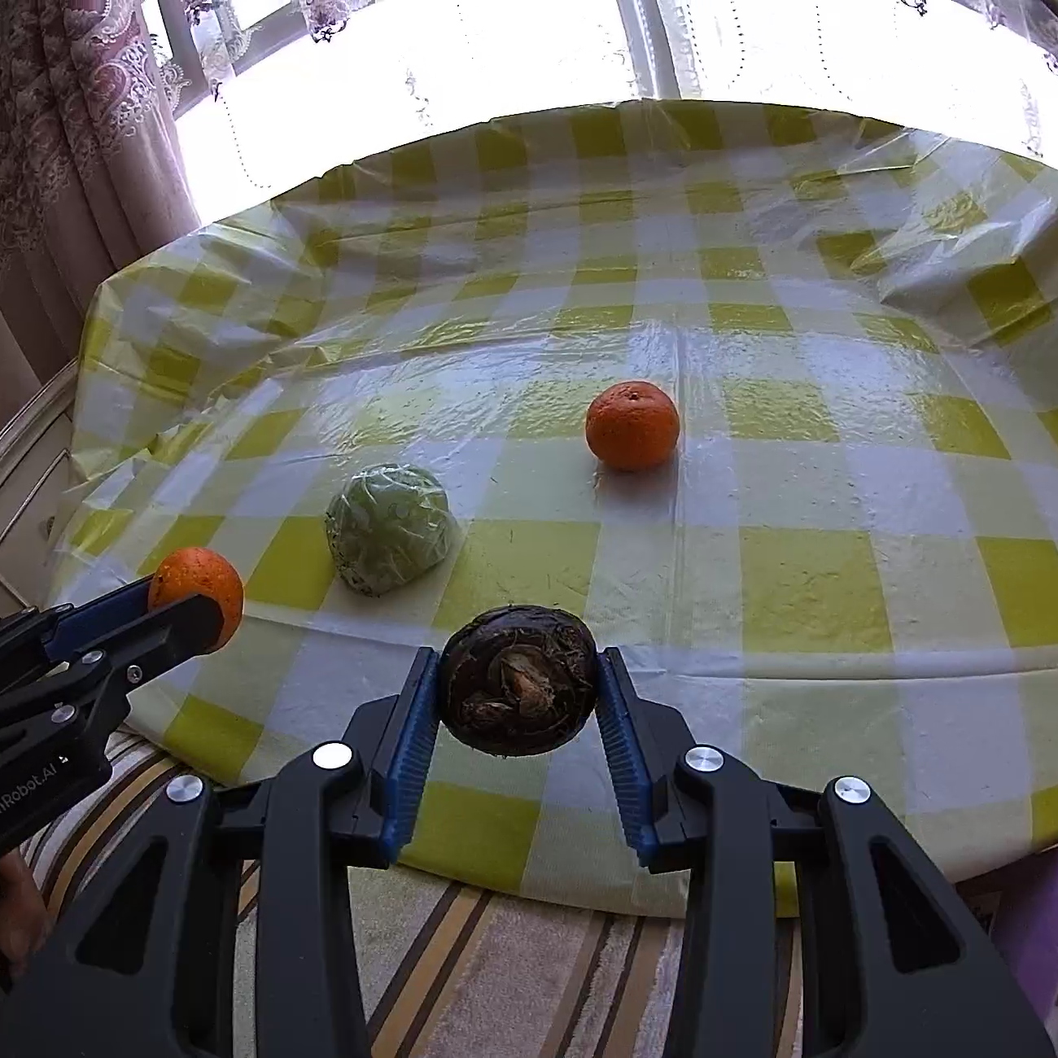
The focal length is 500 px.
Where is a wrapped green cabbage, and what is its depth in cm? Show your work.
Pixel: (395, 527)
Opposite edges: (329, 548), (448, 505)
Apparent span = √((448 - 329)² + (548 - 505)²) = 127 px
Actual span ≈ 5.3 cm
Depth = focal length × actual span / apparent span = 500 × 5.3 / 127 = 20.9 cm
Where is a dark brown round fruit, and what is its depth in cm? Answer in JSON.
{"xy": [519, 682], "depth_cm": 10.5}
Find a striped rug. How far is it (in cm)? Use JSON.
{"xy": [515, 961], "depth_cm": 9.9}
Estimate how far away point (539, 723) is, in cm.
10.4
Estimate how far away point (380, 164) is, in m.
0.48
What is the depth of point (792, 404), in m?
0.23
